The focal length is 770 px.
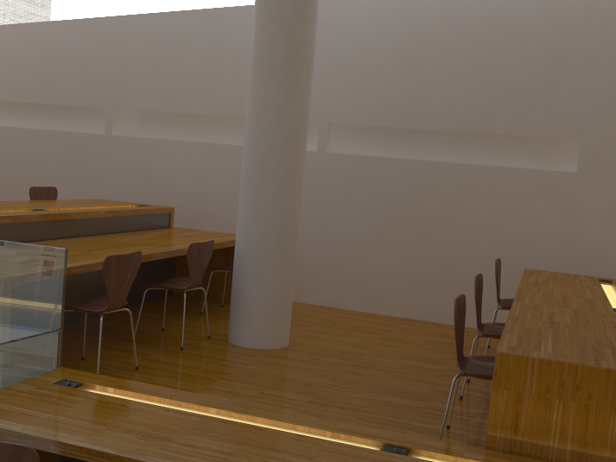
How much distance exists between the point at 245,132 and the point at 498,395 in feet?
9.18

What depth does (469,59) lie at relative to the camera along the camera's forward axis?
21.1 feet

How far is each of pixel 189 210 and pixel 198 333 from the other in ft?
7.02

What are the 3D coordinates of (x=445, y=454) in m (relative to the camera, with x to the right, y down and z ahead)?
(0.50, 0.82, 2.82)

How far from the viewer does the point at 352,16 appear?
22.1ft

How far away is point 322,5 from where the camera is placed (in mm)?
6799

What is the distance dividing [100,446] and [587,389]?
5.74 ft

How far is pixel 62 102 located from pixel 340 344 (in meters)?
4.07

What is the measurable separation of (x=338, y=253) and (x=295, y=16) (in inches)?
99.0

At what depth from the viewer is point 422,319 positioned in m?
6.67

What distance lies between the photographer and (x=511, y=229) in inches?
252

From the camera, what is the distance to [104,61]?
749 cm

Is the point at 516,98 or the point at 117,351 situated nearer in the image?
the point at 117,351

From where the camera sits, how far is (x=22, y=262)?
3.50 m

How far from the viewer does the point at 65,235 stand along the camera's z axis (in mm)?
5266

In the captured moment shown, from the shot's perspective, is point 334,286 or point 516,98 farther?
point 334,286

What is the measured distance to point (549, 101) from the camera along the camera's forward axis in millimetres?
6271

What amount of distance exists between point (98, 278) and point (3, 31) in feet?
11.9

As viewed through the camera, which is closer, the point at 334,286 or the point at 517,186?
the point at 517,186

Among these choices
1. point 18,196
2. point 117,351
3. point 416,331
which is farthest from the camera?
point 18,196

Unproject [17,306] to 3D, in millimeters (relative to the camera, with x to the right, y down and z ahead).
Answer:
(-1345, 352, 3518)

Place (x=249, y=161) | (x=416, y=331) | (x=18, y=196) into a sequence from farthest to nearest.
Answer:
(x=18, y=196) → (x=416, y=331) → (x=249, y=161)

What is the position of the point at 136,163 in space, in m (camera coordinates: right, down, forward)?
(-1.67, -0.66, 7.44)
